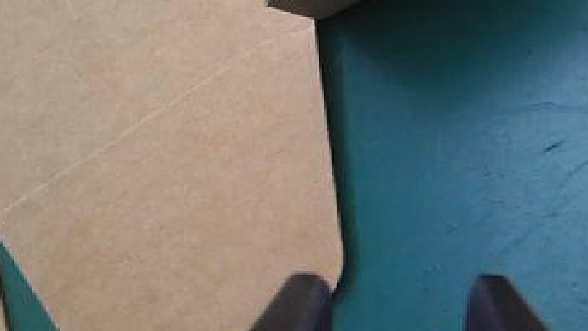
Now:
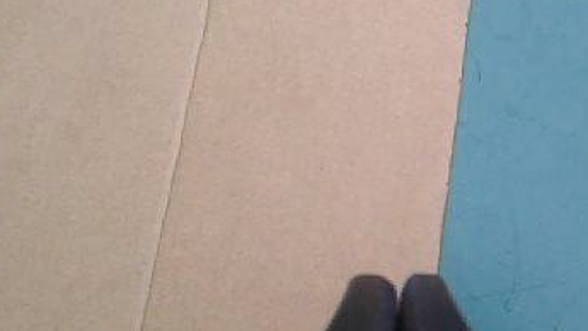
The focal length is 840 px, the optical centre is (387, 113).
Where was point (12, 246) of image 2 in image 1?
[297, 152]
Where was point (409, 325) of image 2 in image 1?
on the gripper
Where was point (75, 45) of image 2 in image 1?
out of view
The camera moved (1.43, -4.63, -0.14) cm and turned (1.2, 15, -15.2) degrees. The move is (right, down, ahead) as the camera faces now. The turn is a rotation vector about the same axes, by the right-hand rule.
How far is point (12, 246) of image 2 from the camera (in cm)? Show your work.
Match in image 1: (297, 152)
Lens distortion: small
Corrected for the turn = (297, 152) rotated by (-1.2, -15, 15.2) degrees = (55, 116)
Shift in y = 116 - 246 = -130 px
Pixels from centre = 116 - 113 = 3 px
Depth = (focal length × move down - pixels from centre × move ahead) / shift = (840 × (-4.63) - 3 × (-0.14)) / (-130) = (-3889.2 - (-0.42)) / (-130) = -3888.78 / (-130) = 29.9 cm
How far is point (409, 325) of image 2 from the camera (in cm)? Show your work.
Match in image 1: it moves with the camera, so can't triangulate
Depth ≈ 10.1 cm
